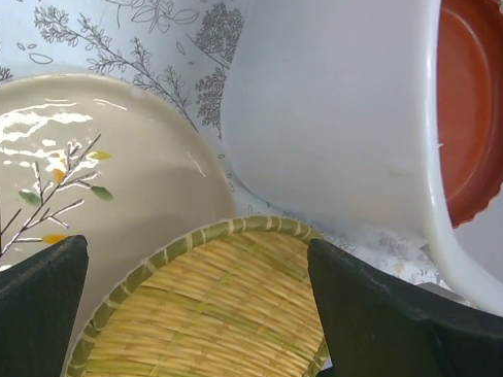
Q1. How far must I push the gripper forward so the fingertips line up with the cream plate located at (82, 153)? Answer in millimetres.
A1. 68

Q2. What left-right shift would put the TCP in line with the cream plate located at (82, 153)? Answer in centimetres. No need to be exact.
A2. left: 6

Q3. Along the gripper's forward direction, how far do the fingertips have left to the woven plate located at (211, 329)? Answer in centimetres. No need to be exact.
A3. 1

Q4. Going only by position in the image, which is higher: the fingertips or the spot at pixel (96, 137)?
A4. the spot at pixel (96, 137)

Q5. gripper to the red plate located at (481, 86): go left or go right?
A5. right

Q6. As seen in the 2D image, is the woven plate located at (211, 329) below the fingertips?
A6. yes

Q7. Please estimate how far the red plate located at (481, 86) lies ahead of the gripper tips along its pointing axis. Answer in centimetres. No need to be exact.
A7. 19

